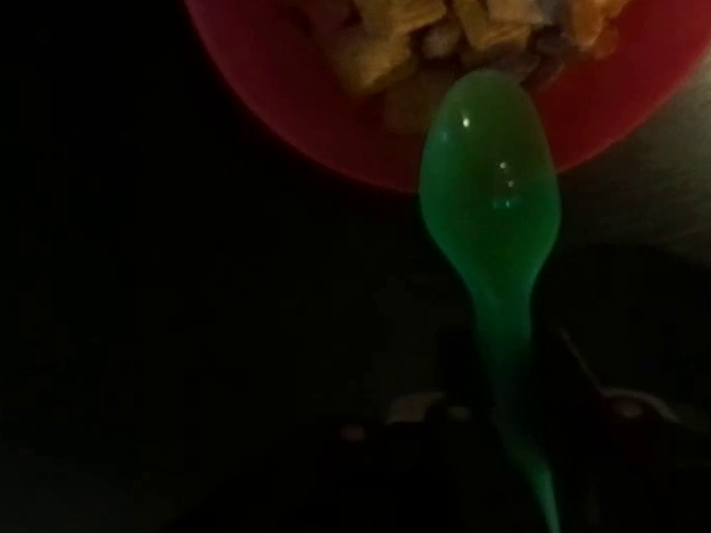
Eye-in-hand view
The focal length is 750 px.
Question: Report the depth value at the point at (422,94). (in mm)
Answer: 183 mm.

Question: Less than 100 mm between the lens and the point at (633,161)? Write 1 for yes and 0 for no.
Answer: 0

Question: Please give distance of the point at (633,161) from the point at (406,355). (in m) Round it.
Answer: 0.11 m.

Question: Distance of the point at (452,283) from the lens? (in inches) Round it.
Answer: 10 in.

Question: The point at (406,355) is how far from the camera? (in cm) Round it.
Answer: 29 cm.

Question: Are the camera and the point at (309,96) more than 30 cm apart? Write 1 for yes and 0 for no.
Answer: 0

